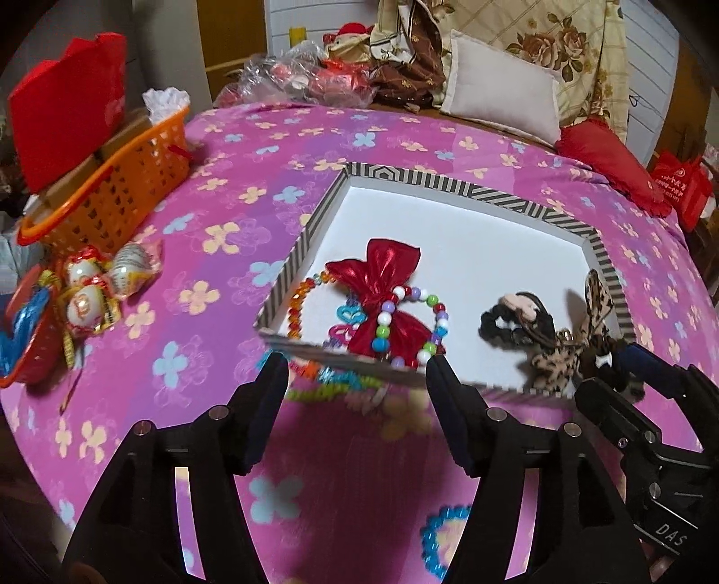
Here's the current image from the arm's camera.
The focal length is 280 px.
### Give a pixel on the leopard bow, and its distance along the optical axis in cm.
(580, 342), 17.8 cm

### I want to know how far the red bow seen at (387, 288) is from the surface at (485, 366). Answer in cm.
The 3D distance between the red bow seen at (387, 288) and the surface at (485, 366) comes to 9.9 cm.

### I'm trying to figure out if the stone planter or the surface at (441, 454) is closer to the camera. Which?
I can't tell, because I don't see any stone planter.

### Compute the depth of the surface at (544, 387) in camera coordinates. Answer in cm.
The camera's distance to the surface at (544, 387) comes out to 15.9 cm.

